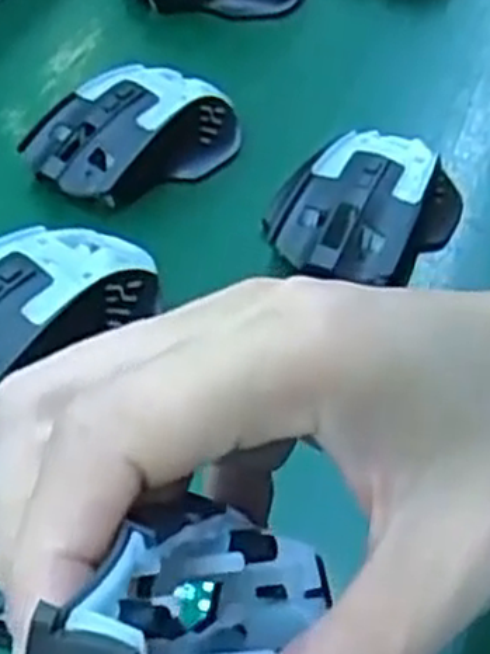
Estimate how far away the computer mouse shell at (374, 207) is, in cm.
48.2
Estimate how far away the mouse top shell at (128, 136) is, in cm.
50.4
